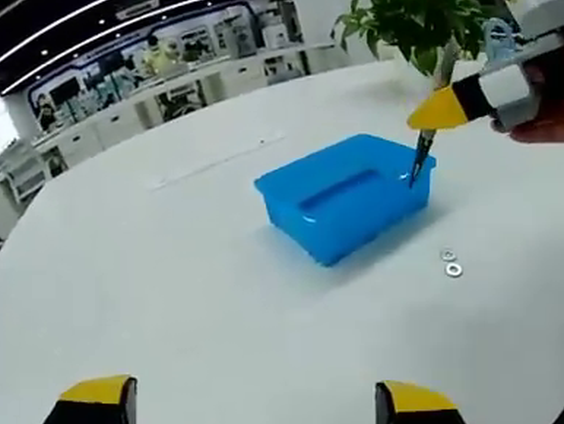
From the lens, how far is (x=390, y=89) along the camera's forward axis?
0.76 m

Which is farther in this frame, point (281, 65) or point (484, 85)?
point (281, 65)

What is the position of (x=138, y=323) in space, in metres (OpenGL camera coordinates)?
(-0.139, -0.108, -0.262)

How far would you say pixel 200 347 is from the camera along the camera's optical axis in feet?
0.75

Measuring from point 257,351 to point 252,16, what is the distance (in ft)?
19.52

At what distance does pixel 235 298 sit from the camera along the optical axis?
26.9 cm

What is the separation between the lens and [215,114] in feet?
2.90

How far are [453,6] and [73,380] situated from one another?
88.6cm

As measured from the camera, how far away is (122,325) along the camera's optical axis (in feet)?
0.86

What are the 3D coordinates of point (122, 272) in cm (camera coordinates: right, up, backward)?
(-19.6, -7.3, -33.6)

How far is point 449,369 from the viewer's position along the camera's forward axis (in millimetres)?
169

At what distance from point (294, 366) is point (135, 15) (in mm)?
5865

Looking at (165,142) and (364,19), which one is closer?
(364,19)

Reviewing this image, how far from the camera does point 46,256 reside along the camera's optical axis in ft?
1.38

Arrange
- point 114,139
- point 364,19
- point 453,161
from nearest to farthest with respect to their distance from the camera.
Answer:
point 453,161 < point 364,19 < point 114,139

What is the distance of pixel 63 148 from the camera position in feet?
6.97

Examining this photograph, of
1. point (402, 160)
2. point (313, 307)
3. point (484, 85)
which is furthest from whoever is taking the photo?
point (402, 160)

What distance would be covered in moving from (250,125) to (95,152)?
219.0cm

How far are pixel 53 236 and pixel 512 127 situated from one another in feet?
2.27

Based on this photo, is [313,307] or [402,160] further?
[402,160]

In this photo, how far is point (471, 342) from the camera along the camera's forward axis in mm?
179

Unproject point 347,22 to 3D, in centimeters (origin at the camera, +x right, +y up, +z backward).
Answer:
(16.9, 47.2, -65.2)

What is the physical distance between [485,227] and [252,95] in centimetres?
89.7
